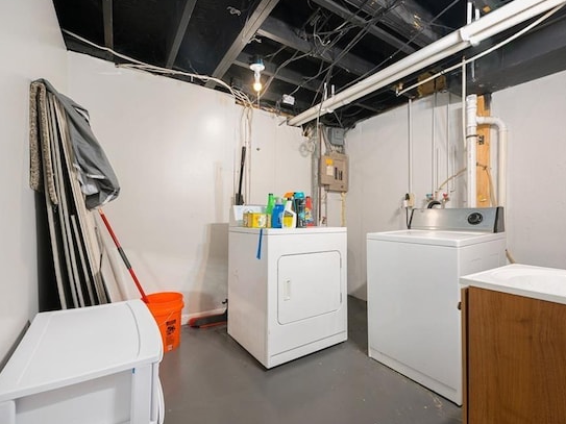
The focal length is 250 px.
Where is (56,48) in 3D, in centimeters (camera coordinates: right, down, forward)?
(-154, -111, 168)

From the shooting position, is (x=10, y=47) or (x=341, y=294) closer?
(x=10, y=47)

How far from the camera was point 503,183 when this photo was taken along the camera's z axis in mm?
2072

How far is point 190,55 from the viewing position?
241 centimetres

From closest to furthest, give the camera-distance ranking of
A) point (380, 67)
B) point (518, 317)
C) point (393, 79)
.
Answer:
point (518, 317) → point (393, 79) → point (380, 67)

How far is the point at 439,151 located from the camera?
8.23 ft

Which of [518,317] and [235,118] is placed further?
[235,118]

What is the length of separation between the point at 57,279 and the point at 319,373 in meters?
1.66

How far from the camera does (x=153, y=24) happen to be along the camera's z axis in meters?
2.03

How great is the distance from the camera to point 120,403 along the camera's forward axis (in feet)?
2.34

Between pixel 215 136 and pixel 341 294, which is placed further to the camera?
pixel 215 136

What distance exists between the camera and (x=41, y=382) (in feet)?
2.02

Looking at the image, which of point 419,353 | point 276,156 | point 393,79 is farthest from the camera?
point 276,156

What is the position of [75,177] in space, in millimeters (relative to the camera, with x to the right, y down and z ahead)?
(-1091, -181, 1295)

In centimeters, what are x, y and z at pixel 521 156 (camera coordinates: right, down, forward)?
(195, -45, 204)

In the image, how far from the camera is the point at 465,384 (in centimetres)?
102

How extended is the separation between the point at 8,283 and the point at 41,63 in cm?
118

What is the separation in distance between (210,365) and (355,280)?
2129 mm

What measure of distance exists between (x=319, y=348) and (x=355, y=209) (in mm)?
1921

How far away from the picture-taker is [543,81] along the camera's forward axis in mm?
1931

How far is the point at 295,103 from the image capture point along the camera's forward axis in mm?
3145

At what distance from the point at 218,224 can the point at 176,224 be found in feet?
1.40

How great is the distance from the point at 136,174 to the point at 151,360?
200 cm
